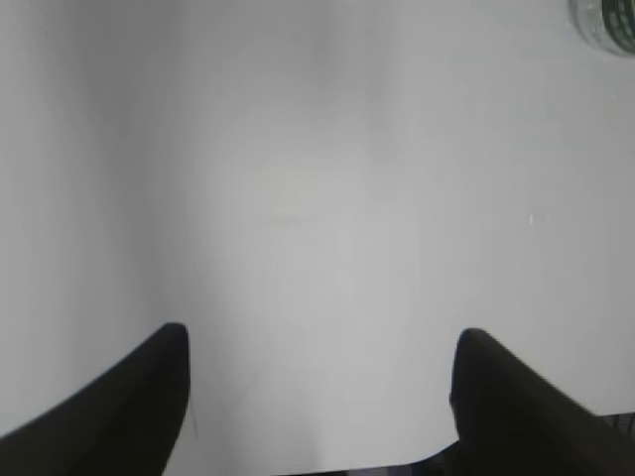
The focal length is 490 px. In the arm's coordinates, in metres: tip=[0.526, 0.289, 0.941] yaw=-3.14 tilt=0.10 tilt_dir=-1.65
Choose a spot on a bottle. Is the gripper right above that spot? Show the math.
Bottle: at (605, 22)
Where the gripper would land: (321, 208)
Error right in the picture: about 0.135 m
Error up in the picture: about 0.098 m
Picture right, in the arm's axes = (cos(yaw), sin(yaw)) = (cos(-3.14), sin(-3.14)) = (-1.000, -0.002)
Picture up, in the arm's axes = (-sin(yaw), cos(yaw)) = (0.002, -1.000)
Move = error right * picture right + error up * picture up = 0.135 * (-1.000, -0.002) + 0.098 * (0.002, -1.000) = (-0.135, -0.098) m
Goal = tip + move = (0.526, 0.289) + (-0.135, -0.098) = (0.391, 0.191) m
Distance to move = sqrt((-0.135)^2 + (-0.098)^2) = 0.167 m
Lined up (within 0.02 m)? 0.167 >= 0.02, so no
